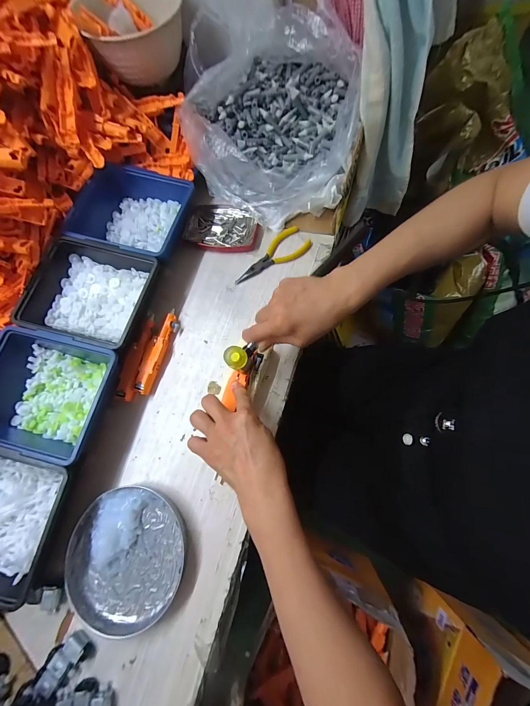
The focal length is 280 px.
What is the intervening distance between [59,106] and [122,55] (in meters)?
0.119

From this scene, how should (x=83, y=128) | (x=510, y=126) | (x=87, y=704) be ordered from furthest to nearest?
(x=510, y=126)
(x=83, y=128)
(x=87, y=704)

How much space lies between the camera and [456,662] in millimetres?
524

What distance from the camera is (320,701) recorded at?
0.194 meters

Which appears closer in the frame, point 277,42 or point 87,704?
point 87,704

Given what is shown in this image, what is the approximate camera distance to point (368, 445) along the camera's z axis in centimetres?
39.5

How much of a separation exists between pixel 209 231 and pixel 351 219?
26.1 centimetres

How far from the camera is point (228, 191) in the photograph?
17.65 inches

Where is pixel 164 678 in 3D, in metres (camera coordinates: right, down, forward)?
(-0.107, 0.346, 0.296)

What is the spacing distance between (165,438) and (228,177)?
40.5 centimetres

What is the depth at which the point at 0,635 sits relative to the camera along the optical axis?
329mm

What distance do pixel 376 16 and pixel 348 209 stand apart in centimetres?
21.8

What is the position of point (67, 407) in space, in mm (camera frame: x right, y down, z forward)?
(-267, 73, 377)

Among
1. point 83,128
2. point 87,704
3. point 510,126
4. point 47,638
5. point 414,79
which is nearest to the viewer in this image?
point 87,704

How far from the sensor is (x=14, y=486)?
0.348m

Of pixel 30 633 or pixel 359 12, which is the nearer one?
pixel 30 633

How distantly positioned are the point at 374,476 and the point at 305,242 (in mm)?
353

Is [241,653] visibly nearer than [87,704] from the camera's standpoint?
No

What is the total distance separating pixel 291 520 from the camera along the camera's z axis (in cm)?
23.7

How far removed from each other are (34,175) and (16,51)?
0.140 m

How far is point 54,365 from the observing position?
40.2 centimetres

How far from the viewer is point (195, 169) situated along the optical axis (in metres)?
0.446

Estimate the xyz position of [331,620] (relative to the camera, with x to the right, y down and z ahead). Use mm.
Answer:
(50, 203, 211)
